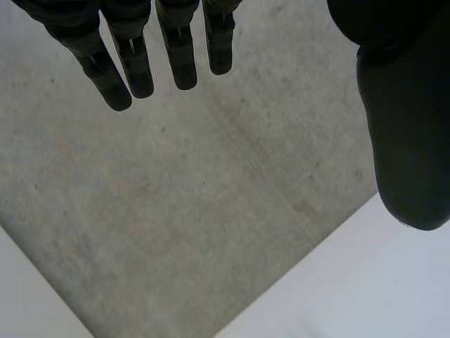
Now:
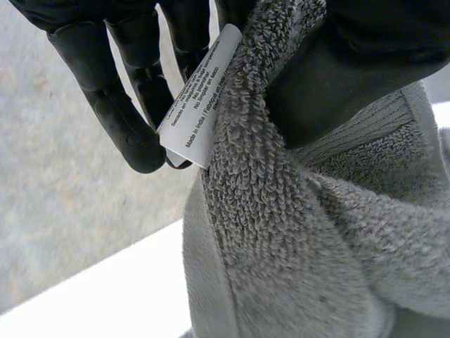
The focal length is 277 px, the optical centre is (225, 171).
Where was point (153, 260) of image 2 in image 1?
[276, 323]
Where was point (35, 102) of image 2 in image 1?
[146, 201]
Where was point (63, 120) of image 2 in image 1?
[169, 210]
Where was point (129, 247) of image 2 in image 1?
[248, 307]
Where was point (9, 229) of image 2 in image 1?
[151, 310]
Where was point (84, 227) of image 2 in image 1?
[207, 297]
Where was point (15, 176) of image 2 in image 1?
[146, 266]
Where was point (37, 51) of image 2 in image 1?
[138, 159]
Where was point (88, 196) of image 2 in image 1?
[204, 269]
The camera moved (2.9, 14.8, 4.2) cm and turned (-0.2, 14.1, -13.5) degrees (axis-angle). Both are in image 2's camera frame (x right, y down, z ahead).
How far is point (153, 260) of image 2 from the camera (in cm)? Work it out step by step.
Same point in image 1: (276, 323)
Lens distortion: small
Without the rotation = (276, 323) rotated by (0.2, -14.1, 13.5) degrees = (171, 322)
Parallax in y = 322 − 260 = 62 px
Pixels from centre = 322 − 171 = 151 px
Depth = (focal length × move down − pixels from centre × move ahead) ÷ parallax = (277 × 14.8 − 151 × 4.2) ÷ 62 = (4099.6 − 634.2) ÷ 62 = 3465.4 ÷ 62 = 55.9 cm
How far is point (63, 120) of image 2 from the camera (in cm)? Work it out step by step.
Same point in image 1: (169, 210)
Lens distortion: small
Without the rotation = (169, 210) rotated by (0.2, -14.1, 13.5) degrees = (85, 189)
Parallax in y = 189 − 120 = 69 px
Pixels from centre = 189 − 171 = 18 px
Depth = (focal length × move down − pixels from centre × move ahead) ÷ parallax = (277 × 14.8 − 18 × 4.2) ÷ 69 = (4099.6 − 75.6) ÷ 69 = 4024 ÷ 69 = 58.3 cm
